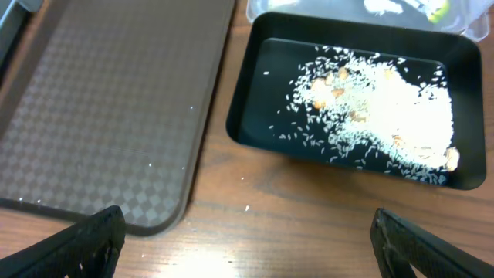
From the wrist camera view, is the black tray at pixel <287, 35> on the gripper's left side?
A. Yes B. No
B.
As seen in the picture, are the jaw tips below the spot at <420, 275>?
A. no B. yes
A.
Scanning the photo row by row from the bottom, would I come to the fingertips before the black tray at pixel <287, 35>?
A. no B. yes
B.
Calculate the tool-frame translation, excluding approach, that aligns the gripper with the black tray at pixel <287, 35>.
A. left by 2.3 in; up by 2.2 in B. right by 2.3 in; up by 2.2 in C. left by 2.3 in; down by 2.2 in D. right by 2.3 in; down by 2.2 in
B.
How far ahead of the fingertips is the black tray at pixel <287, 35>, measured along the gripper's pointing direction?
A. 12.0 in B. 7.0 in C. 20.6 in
A.
